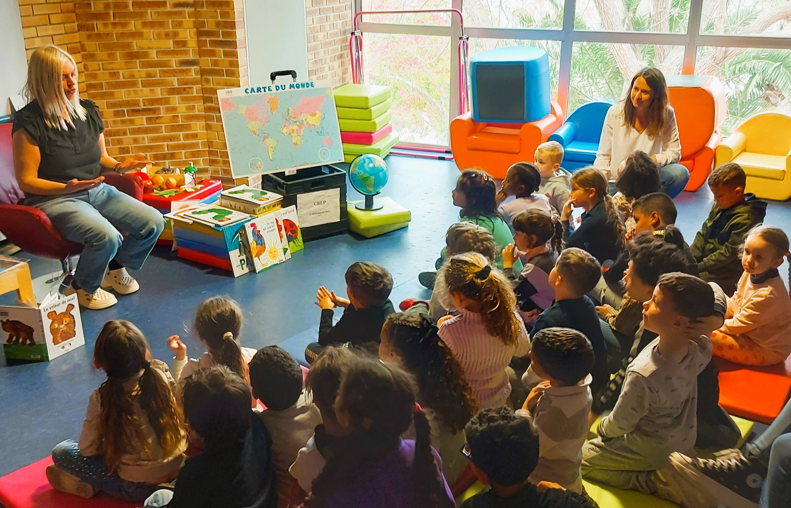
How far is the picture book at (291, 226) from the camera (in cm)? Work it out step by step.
Opposite edges: (286, 207), (298, 251)
True size ≈ 30.7 cm
Size in the image = √((298 - 286)² + (251 - 207)²) = 46 px
Focal length ≈ 730 px
Distance = focal length × true size / size in the image = 730 × 30.7 / 46 = 487.2 cm
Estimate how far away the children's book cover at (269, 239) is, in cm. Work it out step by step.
Opposite edges: (255, 217), (274, 264)
True size ≈ 32.5 cm
Size in the image = √((274 - 255)² + (264 - 217)²) = 51 px
Distance = focal length × true size / size in the image = 730 × 32.5 / 51 = 465.2 cm
